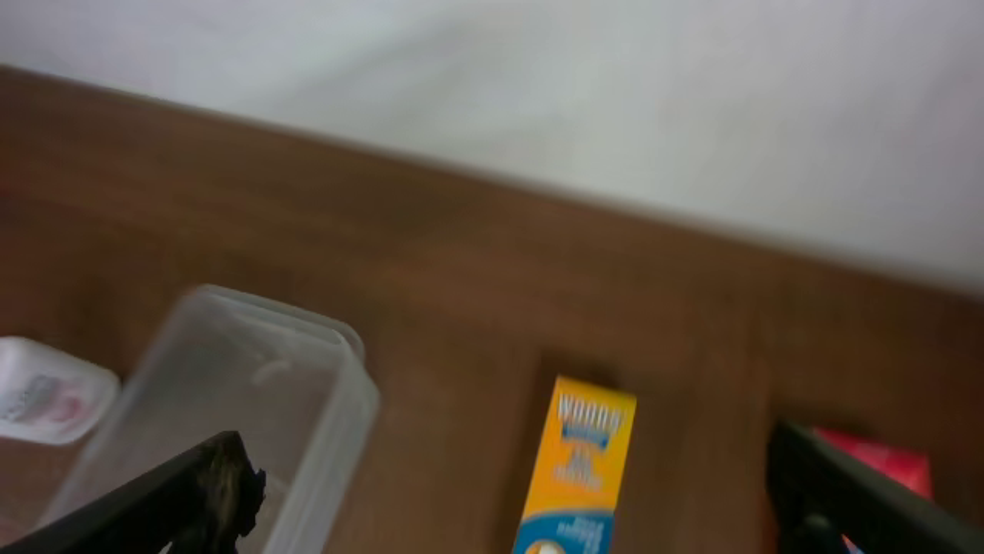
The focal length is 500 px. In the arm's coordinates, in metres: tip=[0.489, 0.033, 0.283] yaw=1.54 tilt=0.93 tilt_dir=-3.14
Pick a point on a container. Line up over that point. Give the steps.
Container: pixel (251, 370)
Where the gripper would land: (502, 523)
Offset right in the image ≈ -0.206 m
Offset up in the image ≈ 0.111 m
Image right, in the arm's axes = (cos(yaw), sin(yaw)) = (cos(1.54), sin(1.54)) = (0.031, 1.000)
Image up, in the arm's axes = (-sin(yaw), cos(yaw)) = (-1.000, 0.031)
Move = offset right * image right + offset up * image up = -0.206 * (0.031, 1.000) + 0.111 * (-1.000, 0.031) = (-0.117, -0.203) m
Target = tip + move = (0.489, 0.033) + (-0.117, -0.203) = (0.372, -0.170) m
Length of the move = sqrt((-0.117)^2 + (-0.203)^2) = 0.234 m
Lined up to begin with (within 0.02 m)? 0.234 >= 0.02, so no
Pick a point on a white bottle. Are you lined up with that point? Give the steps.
White bottle: pixel (59, 391)
Where the gripper would land: (502, 523)
Offset right in the image ≈ -0.318 m
Offset up in the image ≈ 0.078 m
Image right, in the arm's axes = (cos(yaw), sin(yaw)) = (cos(1.54), sin(1.54)) = (0.031, 1.000)
Image up, in the arm's axes = (-sin(yaw), cos(yaw)) = (-1.000, 0.031)
Move = offset right * image right + offset up * image up = -0.318 * (0.031, 1.000) + 0.078 * (-1.000, 0.031) = (-0.088, -0.316) m
Target = tip + move = (0.489, 0.033) + (-0.088, -0.316) = (0.401, -0.283) m
Length of the move = sqrt((-0.088)^2 + (-0.316)^2) = 0.328 m
Lined up (within 0.02 m)? 0.328 >= 0.02, so no
